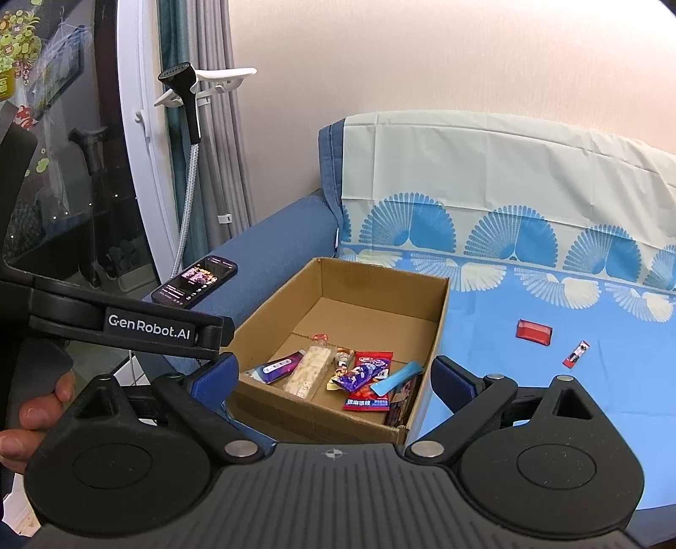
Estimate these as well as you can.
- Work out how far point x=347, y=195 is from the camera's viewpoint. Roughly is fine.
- 35 inches
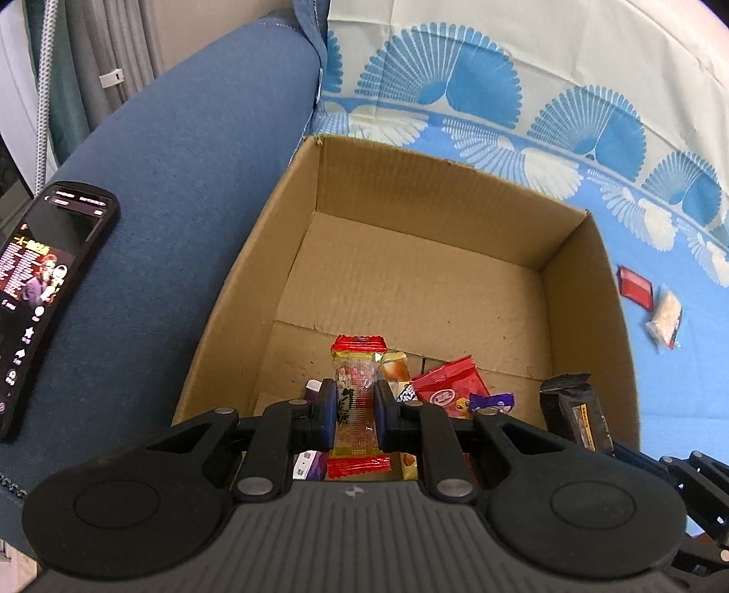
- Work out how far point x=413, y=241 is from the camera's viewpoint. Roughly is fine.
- 14 inches
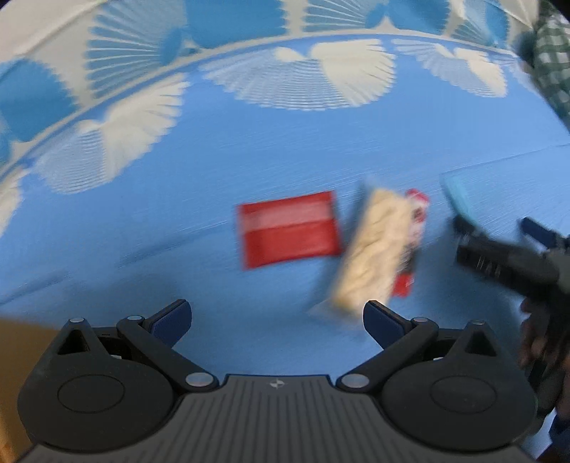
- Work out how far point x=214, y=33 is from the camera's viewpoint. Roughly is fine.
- 10 inches
